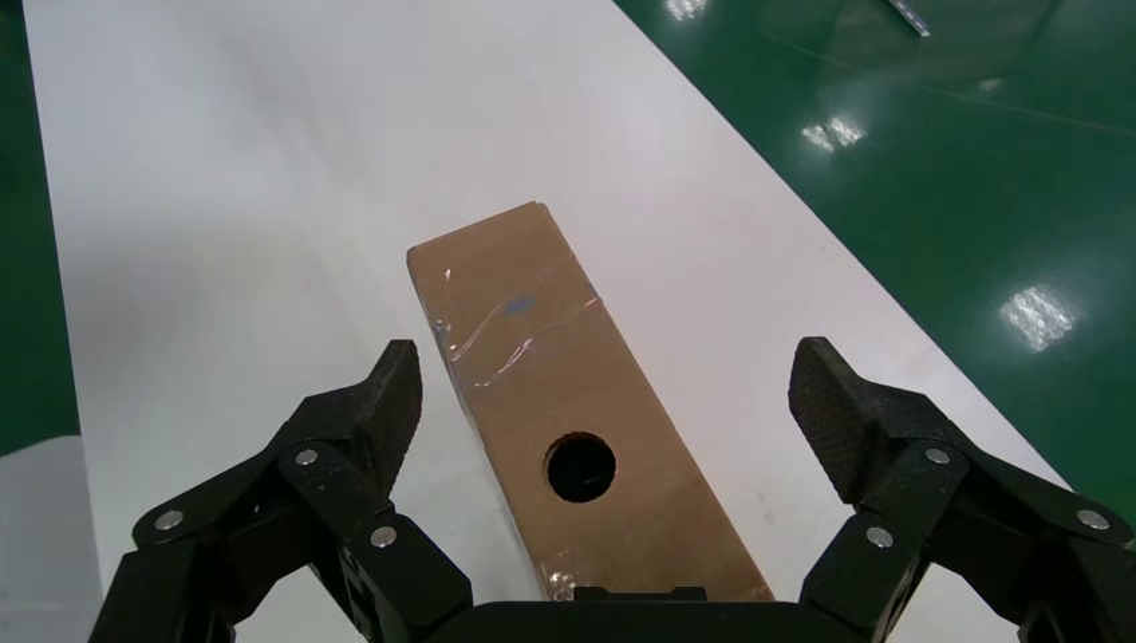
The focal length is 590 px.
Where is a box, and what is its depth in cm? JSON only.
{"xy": [561, 402], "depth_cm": 16.9}
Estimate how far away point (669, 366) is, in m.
0.439
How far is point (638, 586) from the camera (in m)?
0.145
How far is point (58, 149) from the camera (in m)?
0.552
